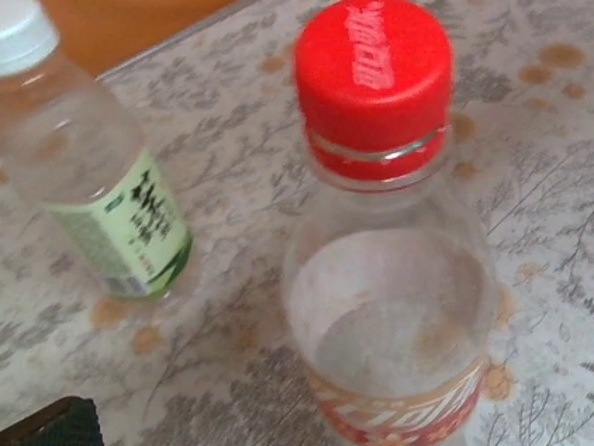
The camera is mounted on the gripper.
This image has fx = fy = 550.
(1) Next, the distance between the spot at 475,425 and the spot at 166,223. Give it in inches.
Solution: 8.3 in
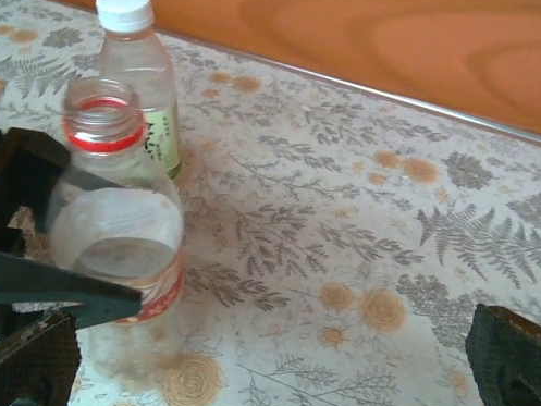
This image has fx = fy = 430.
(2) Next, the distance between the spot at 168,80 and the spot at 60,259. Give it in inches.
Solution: 7.8 in
